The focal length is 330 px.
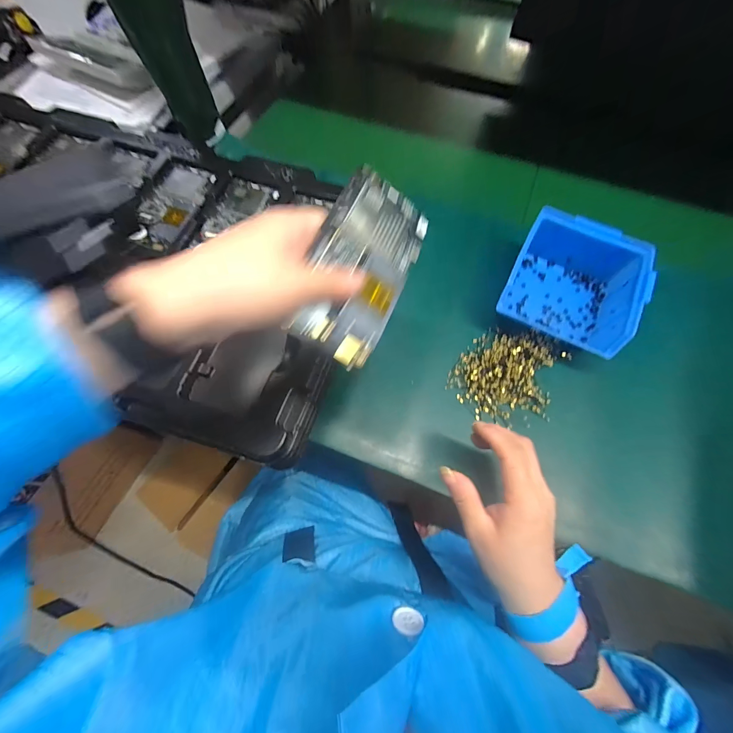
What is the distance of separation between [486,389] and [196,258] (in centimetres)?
29.5

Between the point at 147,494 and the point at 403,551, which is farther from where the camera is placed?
the point at 147,494

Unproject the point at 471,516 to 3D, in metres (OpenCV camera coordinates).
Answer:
(0.077, 0.110, 0.240)

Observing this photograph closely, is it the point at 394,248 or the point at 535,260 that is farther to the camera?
the point at 535,260

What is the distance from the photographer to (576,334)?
14.90 inches

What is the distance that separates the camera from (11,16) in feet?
1.680

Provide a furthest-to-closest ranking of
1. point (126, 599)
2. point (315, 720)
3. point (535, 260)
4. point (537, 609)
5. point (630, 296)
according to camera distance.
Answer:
point (126, 599), point (535, 260), point (630, 296), point (537, 609), point (315, 720)

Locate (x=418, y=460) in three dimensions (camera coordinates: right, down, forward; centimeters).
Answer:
(5.1, 9.4, 32.7)

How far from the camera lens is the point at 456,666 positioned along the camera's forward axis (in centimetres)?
19.5

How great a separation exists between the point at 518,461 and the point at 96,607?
118.9 cm

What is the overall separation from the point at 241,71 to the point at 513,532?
0.788m

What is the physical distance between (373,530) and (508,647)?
0.709 ft

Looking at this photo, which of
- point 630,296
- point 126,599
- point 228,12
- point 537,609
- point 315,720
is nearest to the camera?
point 315,720

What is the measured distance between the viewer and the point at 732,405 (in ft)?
1.145

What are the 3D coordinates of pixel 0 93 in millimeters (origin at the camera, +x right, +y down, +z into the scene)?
(-512, -382, 460)

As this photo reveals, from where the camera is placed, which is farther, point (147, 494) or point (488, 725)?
point (147, 494)

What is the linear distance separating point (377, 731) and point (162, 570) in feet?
3.590

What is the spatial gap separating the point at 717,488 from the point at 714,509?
0.022 metres

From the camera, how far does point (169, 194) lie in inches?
15.69

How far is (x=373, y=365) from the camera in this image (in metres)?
0.351

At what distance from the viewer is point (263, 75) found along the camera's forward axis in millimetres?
604

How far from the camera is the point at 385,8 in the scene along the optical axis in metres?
0.784

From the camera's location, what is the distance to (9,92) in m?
0.464
